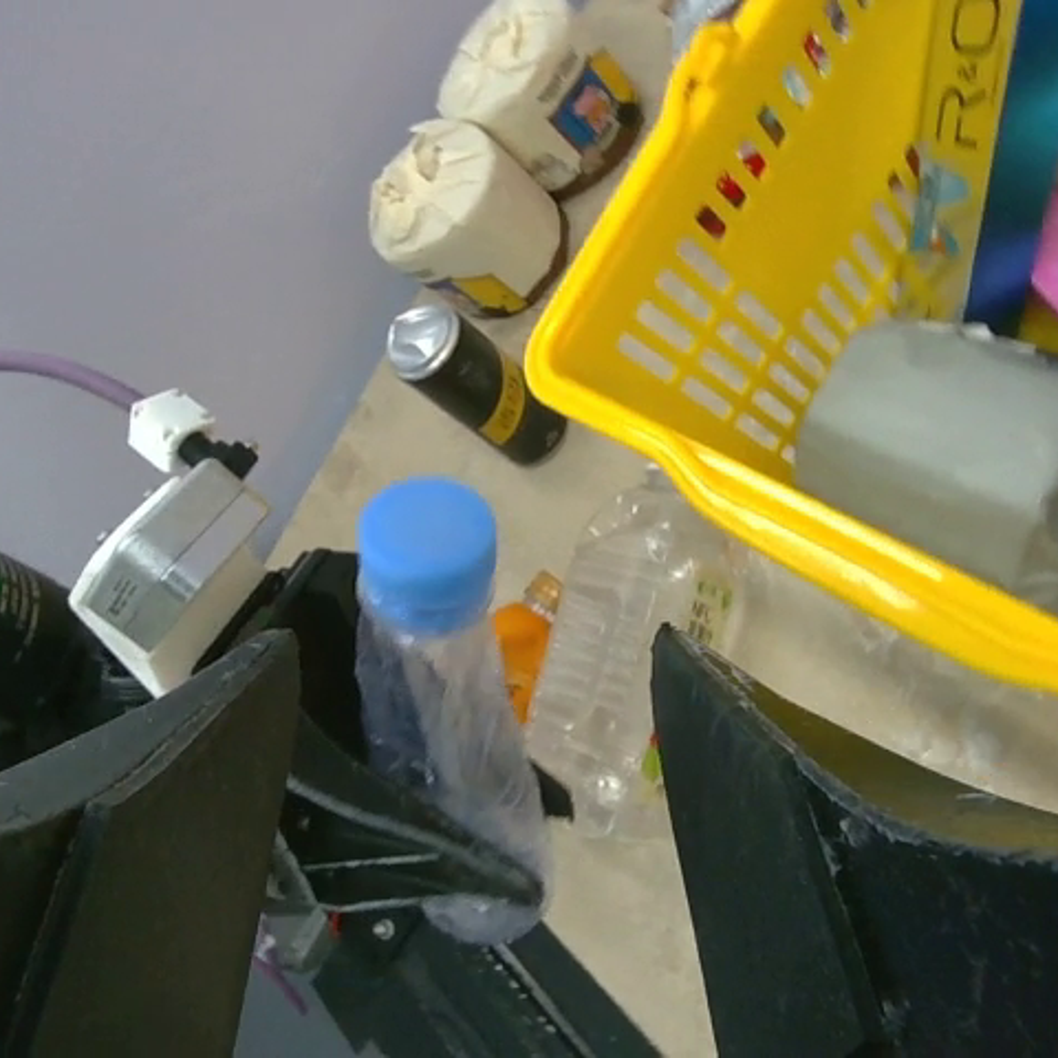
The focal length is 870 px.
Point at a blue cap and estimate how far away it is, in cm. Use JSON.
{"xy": [428, 527], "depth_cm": 19.9}
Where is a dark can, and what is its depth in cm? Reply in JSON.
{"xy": [444, 358], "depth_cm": 53.1}
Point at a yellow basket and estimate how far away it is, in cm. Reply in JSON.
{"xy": [693, 329], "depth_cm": 38.3}
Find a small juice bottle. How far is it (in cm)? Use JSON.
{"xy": [521, 622], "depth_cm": 56.2}
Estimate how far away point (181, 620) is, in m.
0.23
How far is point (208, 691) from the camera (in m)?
0.11
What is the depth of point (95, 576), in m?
0.22
